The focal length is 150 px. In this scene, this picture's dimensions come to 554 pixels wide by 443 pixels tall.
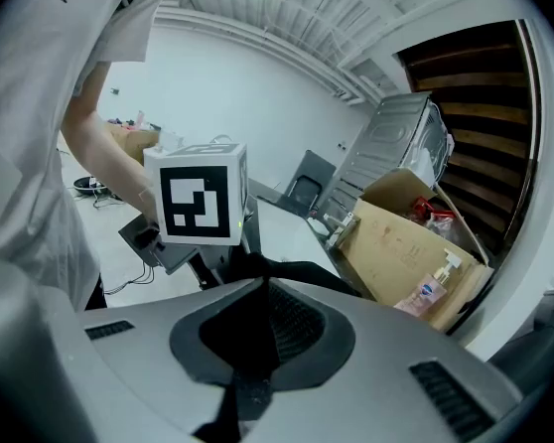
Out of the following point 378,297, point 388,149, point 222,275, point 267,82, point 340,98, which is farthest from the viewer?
point 340,98

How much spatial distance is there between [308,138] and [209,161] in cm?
256.5

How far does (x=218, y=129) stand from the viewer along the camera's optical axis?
6.308 feet

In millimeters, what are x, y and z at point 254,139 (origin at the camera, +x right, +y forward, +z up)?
(-337, 2087, 1258)

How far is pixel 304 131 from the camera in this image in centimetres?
215.5

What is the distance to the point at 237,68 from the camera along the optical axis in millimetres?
1538

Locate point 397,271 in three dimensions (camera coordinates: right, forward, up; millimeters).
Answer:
(362, 381, -157)

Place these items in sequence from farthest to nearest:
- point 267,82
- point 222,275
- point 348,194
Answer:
point 267,82 → point 348,194 → point 222,275

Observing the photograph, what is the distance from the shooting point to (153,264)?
0.464ft

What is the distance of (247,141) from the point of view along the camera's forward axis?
2.081 meters

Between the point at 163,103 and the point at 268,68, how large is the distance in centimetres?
175.0

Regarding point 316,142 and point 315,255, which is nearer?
point 315,255

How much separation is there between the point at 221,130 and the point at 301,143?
1.277 m

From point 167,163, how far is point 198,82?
8.956 feet

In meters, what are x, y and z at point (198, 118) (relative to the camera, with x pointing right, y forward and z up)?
(-1.189, 1.785, 1.539)

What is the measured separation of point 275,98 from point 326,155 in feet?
4.107

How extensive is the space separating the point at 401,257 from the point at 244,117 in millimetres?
2424

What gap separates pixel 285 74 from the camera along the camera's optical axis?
1.698 m

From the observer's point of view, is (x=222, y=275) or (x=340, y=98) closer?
(x=222, y=275)

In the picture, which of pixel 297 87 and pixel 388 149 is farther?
pixel 297 87

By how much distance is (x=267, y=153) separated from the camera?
2.218 meters

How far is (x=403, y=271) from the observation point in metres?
0.362

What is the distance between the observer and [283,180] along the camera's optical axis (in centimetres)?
246.5
